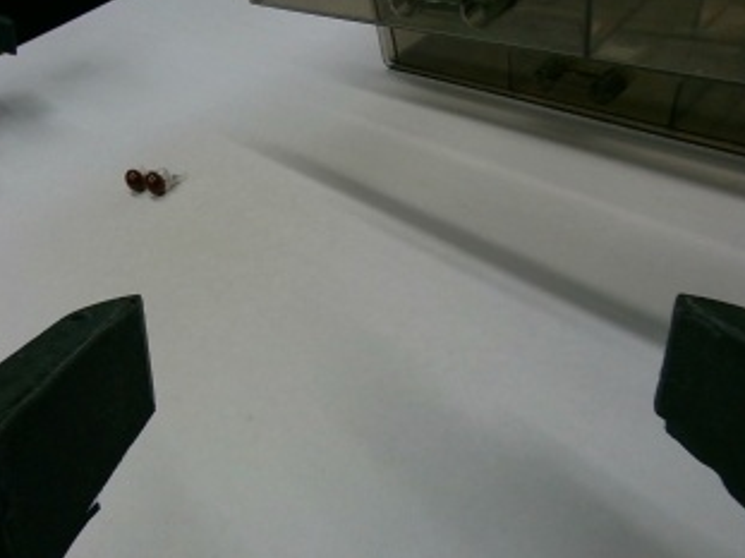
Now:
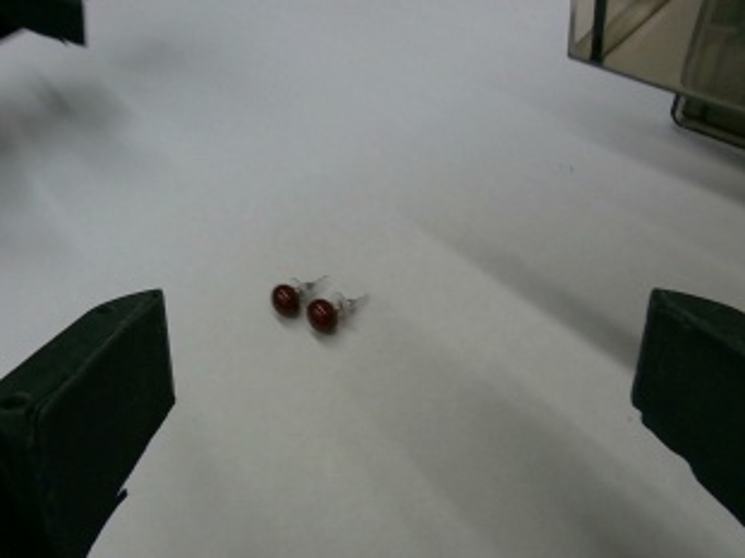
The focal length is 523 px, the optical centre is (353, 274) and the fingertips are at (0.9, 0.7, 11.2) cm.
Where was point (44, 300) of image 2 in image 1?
out of view
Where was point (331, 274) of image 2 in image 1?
[169, 168]
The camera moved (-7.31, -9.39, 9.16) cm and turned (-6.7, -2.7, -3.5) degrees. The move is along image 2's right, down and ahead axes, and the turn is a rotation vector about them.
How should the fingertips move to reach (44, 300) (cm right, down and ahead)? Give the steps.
Same point in image 1: out of view, so can't triangulate
Depth by eye: about 20.9 cm
Right of the camera: about -12.5 cm
Down from the camera: about 1.0 cm
From the fingertips = (right, down, depth) - fingertips = (-12.5, 1.0, 20.9) - (0.9, 0.7, 11.2) = (-13.4, 0.3, 9.7) cm
If I closed now, would that point be between the fingertips? no
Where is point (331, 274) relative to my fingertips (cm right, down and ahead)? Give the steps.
Same point in image 1: (169, 168)
Lens distortion: small
Corrected for the turn = (169, 168) rotated by (6.7, 2.7, 3.5) degrees = (200, 94)
Disparity in y = 94 - 274 = -180 px
Pixels from centre = 94 - 274 = -180 px
Depth = (focal length * move down - pixels from centre * move ahead) / disparity = (523 * (-9.39) - (-180) * 9.16) / (-180) = (-4910.97 - (-1648.8)) / (-180) = -3262.17 / (-180) = 18.1 cm
Right of the camera = (x - centre x) * depth / focal length = (331 - 353) * 18.1 / 523 = -0.8 cm
Down from the camera = (y - centre y) * depth / focal length = (274 - 274) * 18.1 / 523 = 0.0 cm
From the fingertips = (right, down, depth) - fingertips = (-0.8, 0.0, 18.1) - (0.9, 0.7, 11.2) = (-1.7, -0.7, 6.9) cm
If I closed now, would that point be between the fingertips? no
